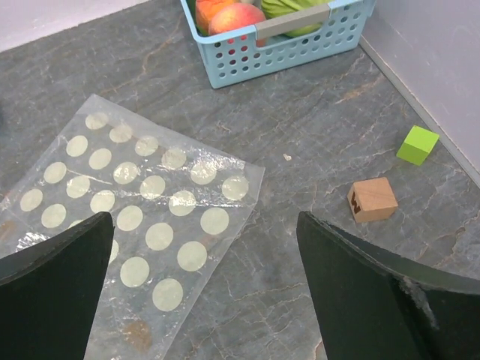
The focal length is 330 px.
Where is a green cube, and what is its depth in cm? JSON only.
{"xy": [416, 145], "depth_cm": 30.7}
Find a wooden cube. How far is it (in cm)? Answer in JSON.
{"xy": [371, 199], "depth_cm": 28.4}
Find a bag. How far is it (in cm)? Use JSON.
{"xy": [131, 203], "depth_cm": 35.6}
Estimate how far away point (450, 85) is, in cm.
33.0
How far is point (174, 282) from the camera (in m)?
0.31
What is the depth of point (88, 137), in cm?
40.8
